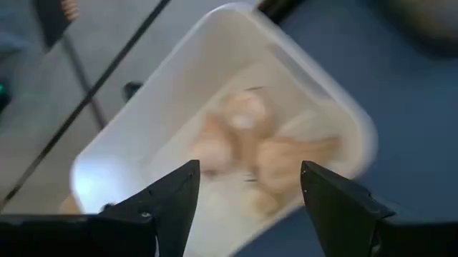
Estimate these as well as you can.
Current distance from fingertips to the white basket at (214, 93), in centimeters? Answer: 14.4 cm
